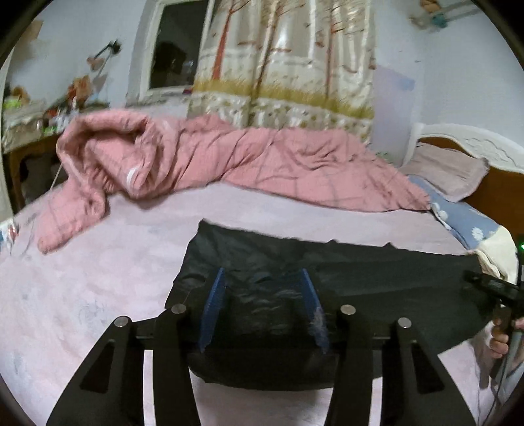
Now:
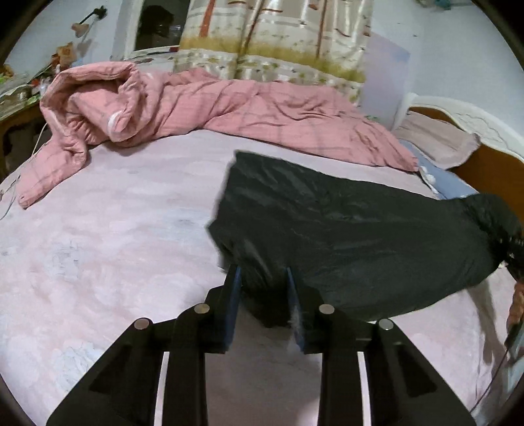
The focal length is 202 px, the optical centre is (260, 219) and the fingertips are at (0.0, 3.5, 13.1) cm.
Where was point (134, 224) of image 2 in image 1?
[156, 289]
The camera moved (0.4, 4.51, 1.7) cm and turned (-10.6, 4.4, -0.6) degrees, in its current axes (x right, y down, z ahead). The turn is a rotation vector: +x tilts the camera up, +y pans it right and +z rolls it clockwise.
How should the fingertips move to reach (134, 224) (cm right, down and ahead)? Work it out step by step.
Match in image 1: (156, 289)
Lens distortion: too large to triangulate
Depth by eye ≈ 22.8 cm
Right of the camera ≈ -16.7 cm
Down from the camera ≈ 0.7 cm
From the fingertips = (right, down, depth) - fingertips = (-16.7, 0.7, 22.8) - (0.0, 3.5, 13.1) = (-16.7, -2.8, 9.7) cm
Between the fingers? no
